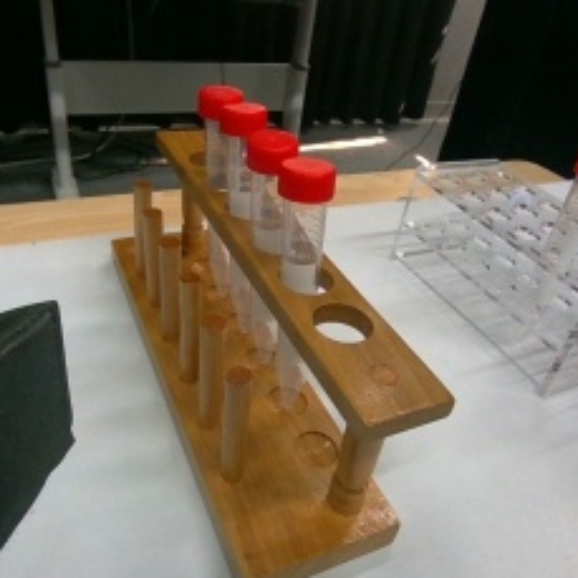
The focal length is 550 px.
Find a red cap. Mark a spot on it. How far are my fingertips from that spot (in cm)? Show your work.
Where the fingertips would meet: pixel (329, 340), depth ~ 11.4 cm
Red cap: pixel (306, 172), depth ~ 19.2 cm
Forward = object depth - fingertip depth = 19.2 - 11.4 = 7.8 cm
Right of the fingertips ~ -0.1 cm
Down from the fingertips ~ -5.3 cm
Straight-line distance = sqrt(forward**2 + right**2 + down**2) = sqrt(7.8**2 + (-0.1)**2 + (-5.3)**2) = 9.4 cm
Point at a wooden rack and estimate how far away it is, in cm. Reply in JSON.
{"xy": [304, 513], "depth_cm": 21.6}
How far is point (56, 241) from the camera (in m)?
0.375
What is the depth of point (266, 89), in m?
1.795
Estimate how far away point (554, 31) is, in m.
1.347
